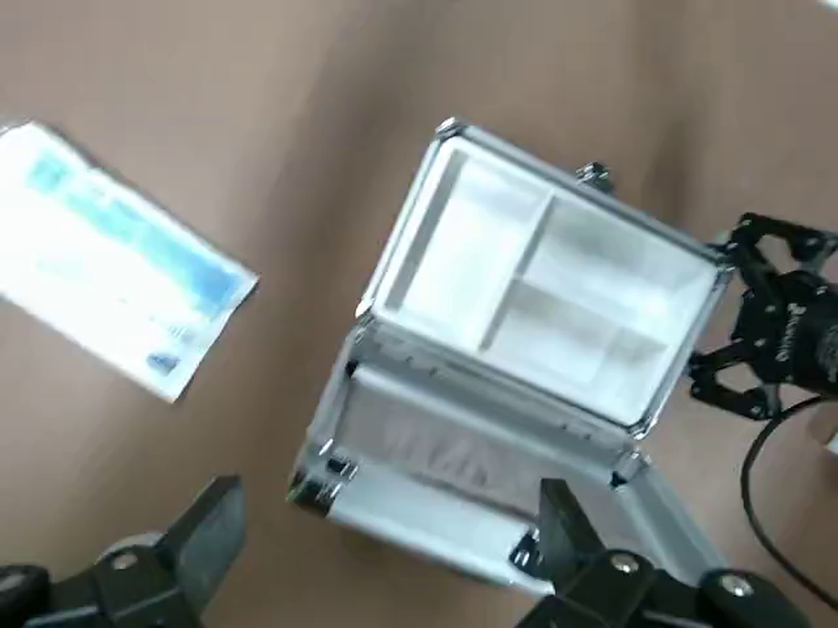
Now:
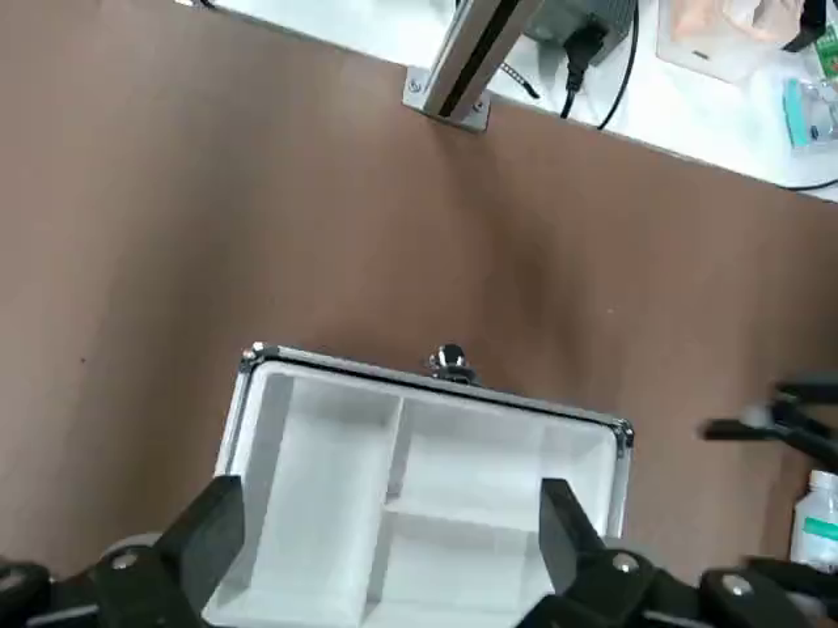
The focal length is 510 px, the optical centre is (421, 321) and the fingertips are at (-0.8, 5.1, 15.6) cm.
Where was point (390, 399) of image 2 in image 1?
[541, 191]
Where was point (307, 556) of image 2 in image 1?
[449, 295]
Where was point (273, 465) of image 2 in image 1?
[436, 221]
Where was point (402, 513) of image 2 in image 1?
[525, 283]
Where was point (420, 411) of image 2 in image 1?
[562, 207]
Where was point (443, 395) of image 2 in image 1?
[582, 198]
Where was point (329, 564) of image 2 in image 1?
[463, 306]
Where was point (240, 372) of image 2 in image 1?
[434, 138]
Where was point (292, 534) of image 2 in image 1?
[440, 276]
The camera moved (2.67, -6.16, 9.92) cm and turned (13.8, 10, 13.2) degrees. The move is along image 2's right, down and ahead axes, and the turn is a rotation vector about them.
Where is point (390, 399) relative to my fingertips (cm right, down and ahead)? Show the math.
Same point in image 1: (541, 191)
Lens distortion: small
With the camera's turn undone = (541, 191) rotated by (-13.8, -10, -13.2) degrees = (431, 305)
Parallax in y = 305 − 399 = -94 px
Pixels from centre = 305 − 321 = -16 px
Depth = (focal length × move down − pixels from centre × move ahead) / parallax = (510 × (-6.16) − (-16) × 9.92) / (-94) = (-3141.6 − (-158.72)) / (-94) = -2982.88 / (-94) = 31.7 cm
Right of the camera = (x − centre x) × depth / focal length = (390 − 421) × 31.7 / 510 = -1.9 cm
Down from the camera = (y − centre y) × depth / focal length = (399 − 321) × 31.7 / 510 = 4.8 cm
Offset = (right, down, depth) − fingertips = (-1.9, 4.8, 31.7) − (-0.8, 5.1, 15.6) = (-1.1, -0.3, 16.1) cm
Between the fingers? no
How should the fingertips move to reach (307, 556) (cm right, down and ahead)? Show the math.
Same point in image 1: (449, 295)
Lens distortion: small
With the camera's turn undone = (449, 295) rotated by (-13.8, -10, -13.2) degrees = (367, 423)
Parallax in y = 423 − 556 = -133 px
Pixels from centre = 423 − 321 = 102 px
Depth = (focal length × move down − pixels from centre × move ahead) / parallax = (510 × (-6.16) − 102 × 9.92) / (-133) = (-3141.6 − 1011.84) / (-133) = -4153.44 / (-133) = 31.2 cm
Right of the camera ≈ -7.0 cm
Down from the camera ≈ 14.6 cm
Offset = (right, down, depth) − fingertips = (-7.0, 14.6, 31.2) − (-0.8, 5.1, 15.6) = (-6.2, 9.5, 15.6) cm
Between the fingers? no
